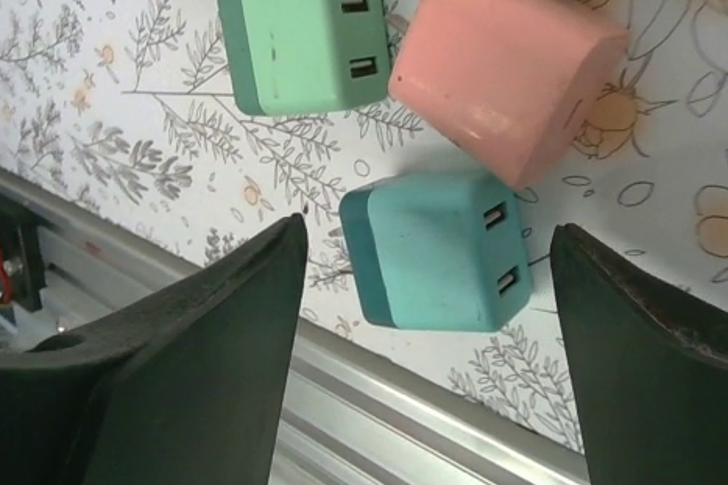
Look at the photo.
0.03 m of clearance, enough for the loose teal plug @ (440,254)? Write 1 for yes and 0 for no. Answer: 0
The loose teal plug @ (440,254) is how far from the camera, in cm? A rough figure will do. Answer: 16 cm
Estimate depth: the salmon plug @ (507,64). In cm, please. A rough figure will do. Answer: 13 cm
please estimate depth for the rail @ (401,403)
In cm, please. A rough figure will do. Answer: 22 cm
